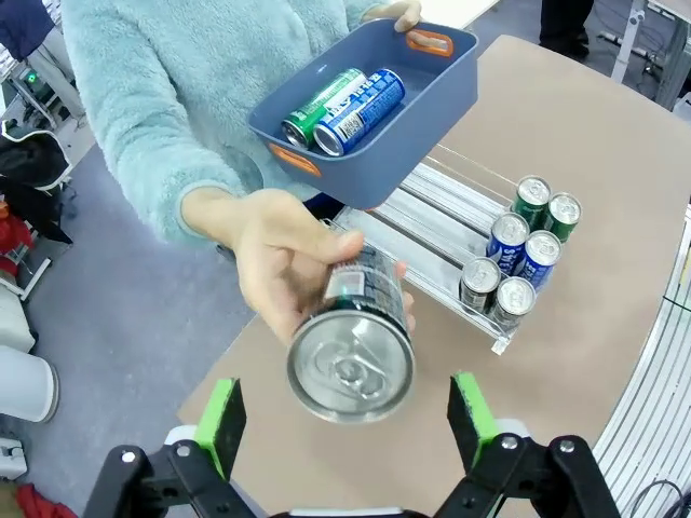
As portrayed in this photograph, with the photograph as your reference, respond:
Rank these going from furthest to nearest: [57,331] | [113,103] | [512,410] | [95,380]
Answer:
[57,331], [95,380], [512,410], [113,103]

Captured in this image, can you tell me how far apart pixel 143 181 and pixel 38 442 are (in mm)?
2322

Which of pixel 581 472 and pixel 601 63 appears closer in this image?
pixel 581 472

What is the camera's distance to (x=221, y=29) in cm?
44.1

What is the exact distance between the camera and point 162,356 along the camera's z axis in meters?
1.67

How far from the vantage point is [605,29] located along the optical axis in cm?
201.9

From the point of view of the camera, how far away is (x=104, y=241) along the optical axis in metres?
2.07

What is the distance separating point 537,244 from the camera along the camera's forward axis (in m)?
0.48

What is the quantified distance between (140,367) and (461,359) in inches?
64.76

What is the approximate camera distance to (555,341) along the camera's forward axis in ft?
1.82

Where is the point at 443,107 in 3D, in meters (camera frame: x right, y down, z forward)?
(0.117, -0.188, 0.438)

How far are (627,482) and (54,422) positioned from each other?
98.56 inches

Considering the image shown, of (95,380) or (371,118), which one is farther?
(95,380)

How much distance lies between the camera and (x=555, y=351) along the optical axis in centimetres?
54.8

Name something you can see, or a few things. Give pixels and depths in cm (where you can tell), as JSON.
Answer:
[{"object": "black-and-green can", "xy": [352, 360]}, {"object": "blue bin", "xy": [416, 140], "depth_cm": 43.1}]

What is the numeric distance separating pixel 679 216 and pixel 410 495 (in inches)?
28.85

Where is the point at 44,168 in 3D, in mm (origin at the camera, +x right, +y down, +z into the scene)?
(-1821, -558, 1784)

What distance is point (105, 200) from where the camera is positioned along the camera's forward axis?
2.23 metres
